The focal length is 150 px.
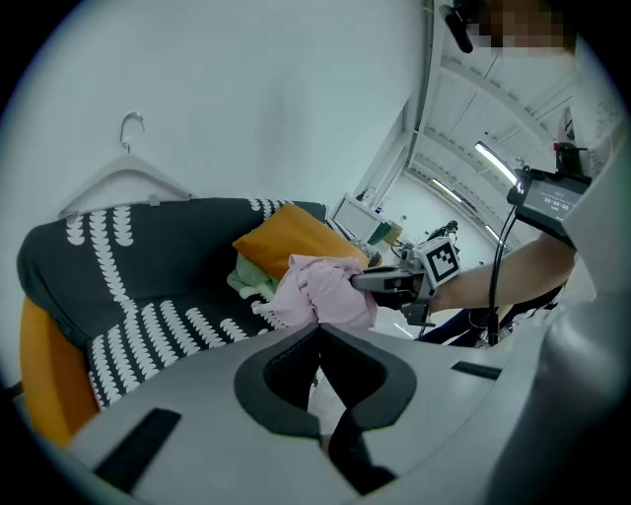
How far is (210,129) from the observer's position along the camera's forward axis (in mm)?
277

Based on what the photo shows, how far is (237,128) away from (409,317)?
63.8 cm

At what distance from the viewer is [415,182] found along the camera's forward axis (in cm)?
380.7

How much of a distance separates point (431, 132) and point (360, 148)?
2.447 m

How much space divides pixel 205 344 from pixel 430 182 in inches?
216.58

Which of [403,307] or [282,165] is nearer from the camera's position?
[403,307]

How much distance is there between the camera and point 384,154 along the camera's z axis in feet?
7.033

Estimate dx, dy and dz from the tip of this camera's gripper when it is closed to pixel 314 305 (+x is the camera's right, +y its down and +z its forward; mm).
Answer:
(-11, 33, 128)

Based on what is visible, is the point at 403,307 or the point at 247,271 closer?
the point at 403,307

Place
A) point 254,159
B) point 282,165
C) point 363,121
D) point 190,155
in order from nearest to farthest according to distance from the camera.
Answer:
point 190,155 < point 254,159 < point 282,165 < point 363,121

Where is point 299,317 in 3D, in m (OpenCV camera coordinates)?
(-0.028, 0.108, 0.239)

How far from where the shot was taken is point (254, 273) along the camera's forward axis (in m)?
0.506

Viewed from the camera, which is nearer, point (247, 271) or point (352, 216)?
point (247, 271)

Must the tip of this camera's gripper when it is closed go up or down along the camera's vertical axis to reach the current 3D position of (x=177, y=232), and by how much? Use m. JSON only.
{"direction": "up", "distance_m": 0.113}

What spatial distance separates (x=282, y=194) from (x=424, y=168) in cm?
445.6

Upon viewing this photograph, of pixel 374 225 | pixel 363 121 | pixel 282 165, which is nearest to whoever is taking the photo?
pixel 282 165

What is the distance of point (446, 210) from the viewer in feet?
11.989

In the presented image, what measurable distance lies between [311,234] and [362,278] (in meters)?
0.350

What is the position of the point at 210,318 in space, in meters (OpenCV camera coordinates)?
(-0.317, 0.195, 0.373)

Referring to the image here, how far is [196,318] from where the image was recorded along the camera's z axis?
0.350 metres

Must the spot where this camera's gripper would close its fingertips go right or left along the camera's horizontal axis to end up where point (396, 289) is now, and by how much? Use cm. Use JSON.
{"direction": "right", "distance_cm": 12.6}

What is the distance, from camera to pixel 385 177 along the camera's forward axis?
246.0 centimetres

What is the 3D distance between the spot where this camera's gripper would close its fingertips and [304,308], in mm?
139

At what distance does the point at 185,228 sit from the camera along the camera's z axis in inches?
13.79

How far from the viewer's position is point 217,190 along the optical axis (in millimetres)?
420

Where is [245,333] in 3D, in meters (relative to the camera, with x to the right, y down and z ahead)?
(-0.209, 0.238, 0.384)

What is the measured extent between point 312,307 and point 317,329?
147 mm
